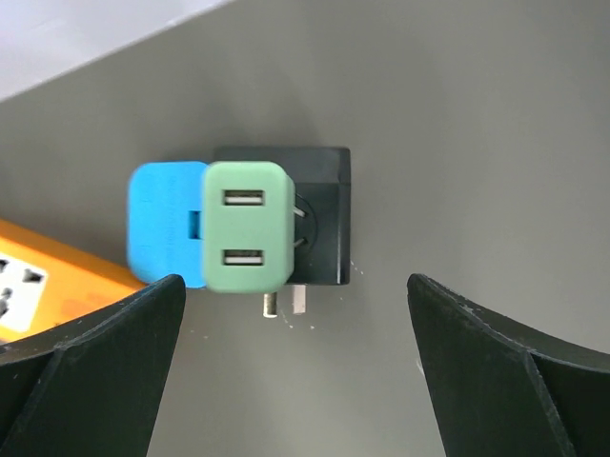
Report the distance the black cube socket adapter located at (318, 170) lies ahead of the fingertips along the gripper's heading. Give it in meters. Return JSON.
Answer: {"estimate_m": 0.036}
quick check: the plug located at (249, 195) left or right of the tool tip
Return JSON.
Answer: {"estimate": "left"}
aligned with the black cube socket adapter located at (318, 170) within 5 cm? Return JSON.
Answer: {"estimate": true}
